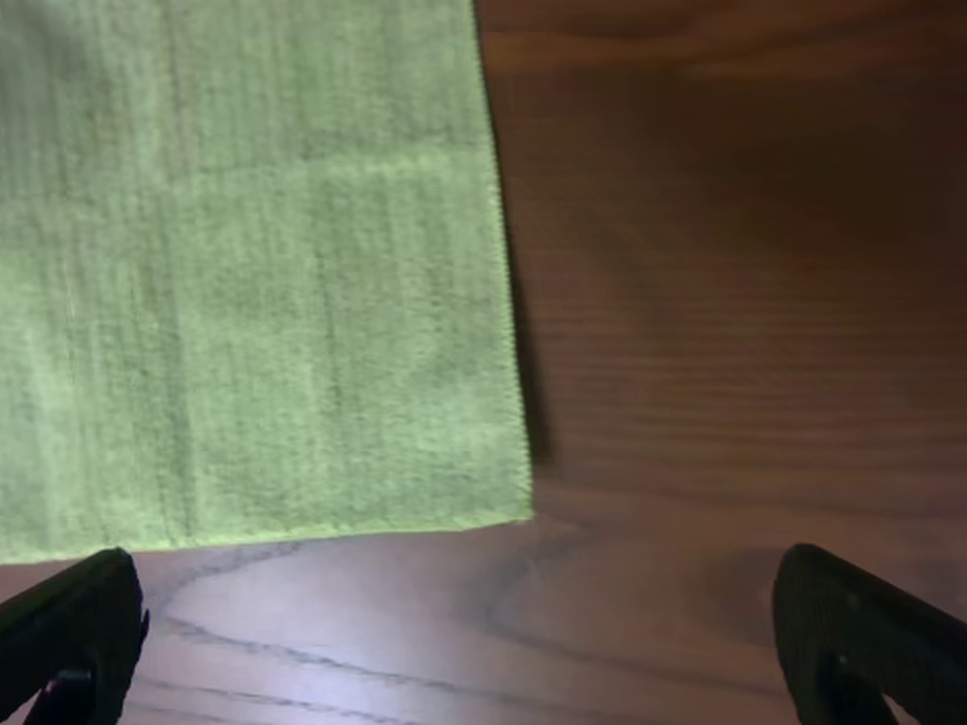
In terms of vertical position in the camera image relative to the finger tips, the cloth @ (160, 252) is further up.
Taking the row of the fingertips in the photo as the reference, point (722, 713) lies below it.
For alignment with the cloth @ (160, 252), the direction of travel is left.
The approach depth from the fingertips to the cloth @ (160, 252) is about 19 cm.
